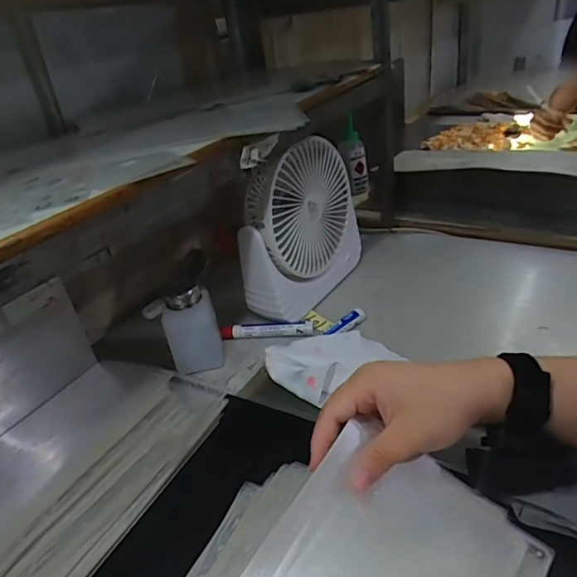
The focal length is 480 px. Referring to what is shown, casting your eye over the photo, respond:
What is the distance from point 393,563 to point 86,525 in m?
0.229

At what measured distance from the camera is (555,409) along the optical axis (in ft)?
1.110

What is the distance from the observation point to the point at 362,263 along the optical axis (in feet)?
2.333

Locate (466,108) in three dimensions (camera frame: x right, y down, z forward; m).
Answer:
(0.642, -0.651, 1.721)

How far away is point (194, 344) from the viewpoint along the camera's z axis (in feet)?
1.740

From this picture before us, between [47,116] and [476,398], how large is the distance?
0.556 metres

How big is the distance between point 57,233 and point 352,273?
464 millimetres

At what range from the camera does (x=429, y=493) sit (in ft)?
1.124

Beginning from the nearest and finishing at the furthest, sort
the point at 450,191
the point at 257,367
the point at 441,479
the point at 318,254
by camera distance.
1. the point at 441,479
2. the point at 257,367
3. the point at 318,254
4. the point at 450,191

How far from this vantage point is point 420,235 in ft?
2.518

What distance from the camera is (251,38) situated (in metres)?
0.756

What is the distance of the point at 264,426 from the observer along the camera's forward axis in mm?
478

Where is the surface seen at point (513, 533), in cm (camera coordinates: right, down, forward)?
(15.3, 16.6, 32.2)

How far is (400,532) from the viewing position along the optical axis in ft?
1.048

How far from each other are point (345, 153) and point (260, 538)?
78.3 centimetres

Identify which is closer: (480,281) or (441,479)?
(441,479)

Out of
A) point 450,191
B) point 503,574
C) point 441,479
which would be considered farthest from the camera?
point 450,191

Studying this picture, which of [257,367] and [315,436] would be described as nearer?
[315,436]

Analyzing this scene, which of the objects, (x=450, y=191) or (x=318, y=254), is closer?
(x=318, y=254)

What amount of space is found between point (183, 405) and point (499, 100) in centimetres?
159.1

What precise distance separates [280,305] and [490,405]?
0.924ft

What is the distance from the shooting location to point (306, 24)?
865mm

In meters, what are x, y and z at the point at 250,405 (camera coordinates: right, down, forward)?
(-0.039, 0.122, 0.494)
